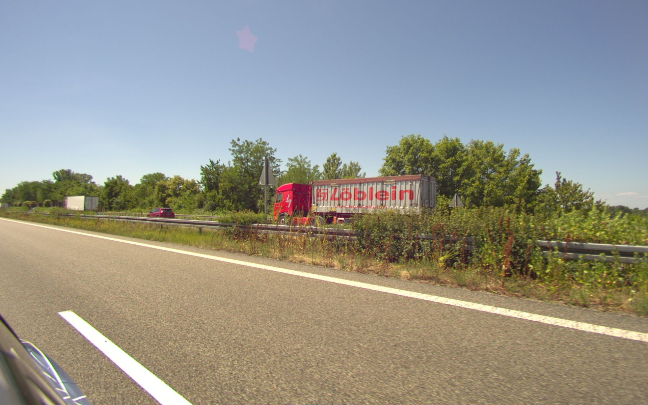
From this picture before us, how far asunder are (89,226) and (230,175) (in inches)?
1186

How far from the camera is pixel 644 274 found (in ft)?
17.1

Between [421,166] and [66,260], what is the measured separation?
2915 cm

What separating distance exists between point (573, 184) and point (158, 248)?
30.6 m

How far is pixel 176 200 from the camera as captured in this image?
65126 millimetres

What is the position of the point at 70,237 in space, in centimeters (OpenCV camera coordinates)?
(-1194, 169, 1615)

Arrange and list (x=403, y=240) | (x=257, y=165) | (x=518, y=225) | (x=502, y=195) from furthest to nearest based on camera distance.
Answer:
(x=257, y=165) → (x=502, y=195) → (x=403, y=240) → (x=518, y=225)

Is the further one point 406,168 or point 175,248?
point 406,168

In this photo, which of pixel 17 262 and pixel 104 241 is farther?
pixel 104 241

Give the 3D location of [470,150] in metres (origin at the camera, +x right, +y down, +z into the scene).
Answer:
(13.80, -4.48, 30.70)

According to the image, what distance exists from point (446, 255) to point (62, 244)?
14070 millimetres

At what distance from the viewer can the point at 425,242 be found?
7.82 metres

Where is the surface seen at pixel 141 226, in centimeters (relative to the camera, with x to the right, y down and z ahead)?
(-945, 133, 1793)

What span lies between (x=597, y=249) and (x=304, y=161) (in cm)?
4169

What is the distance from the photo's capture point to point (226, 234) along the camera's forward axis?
13.2m

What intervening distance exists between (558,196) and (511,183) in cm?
342

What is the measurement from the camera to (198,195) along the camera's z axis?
198 feet

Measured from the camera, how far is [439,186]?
1985 cm

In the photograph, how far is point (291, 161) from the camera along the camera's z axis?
4549 cm

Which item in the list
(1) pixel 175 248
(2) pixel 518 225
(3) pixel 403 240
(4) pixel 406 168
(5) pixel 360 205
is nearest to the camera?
(2) pixel 518 225

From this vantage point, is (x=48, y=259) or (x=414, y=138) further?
(x=414, y=138)

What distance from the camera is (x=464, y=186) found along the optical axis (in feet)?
70.0

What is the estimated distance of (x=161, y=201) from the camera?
240 ft
